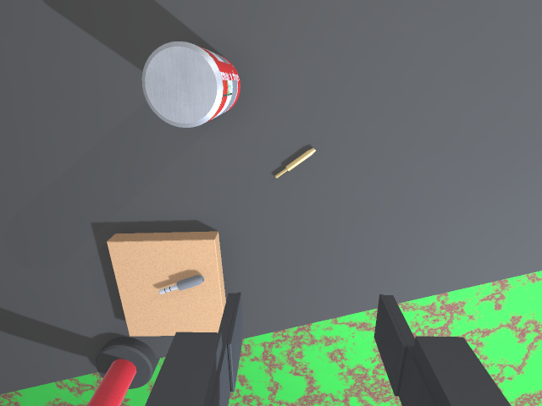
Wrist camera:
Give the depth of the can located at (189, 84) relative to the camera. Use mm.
259 mm.
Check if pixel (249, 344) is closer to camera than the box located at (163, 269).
No.
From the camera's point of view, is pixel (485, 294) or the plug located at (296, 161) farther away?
Pixel (485, 294).
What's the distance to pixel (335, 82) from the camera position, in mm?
368 mm.
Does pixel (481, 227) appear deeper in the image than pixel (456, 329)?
No.
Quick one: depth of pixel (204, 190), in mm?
419 mm.
